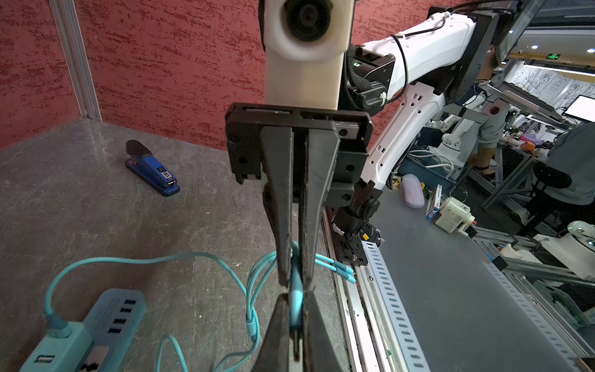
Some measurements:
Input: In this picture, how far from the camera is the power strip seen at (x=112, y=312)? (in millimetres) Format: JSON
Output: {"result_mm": 256}
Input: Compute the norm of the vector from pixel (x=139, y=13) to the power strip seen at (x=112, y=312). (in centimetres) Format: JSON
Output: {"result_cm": 65.2}
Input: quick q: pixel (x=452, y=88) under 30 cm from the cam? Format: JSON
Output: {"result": false}
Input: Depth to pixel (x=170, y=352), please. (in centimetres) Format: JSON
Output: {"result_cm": 26.7}
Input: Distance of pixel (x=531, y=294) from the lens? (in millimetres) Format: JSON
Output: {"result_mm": 547}
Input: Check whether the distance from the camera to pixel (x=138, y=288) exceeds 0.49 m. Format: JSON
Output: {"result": false}
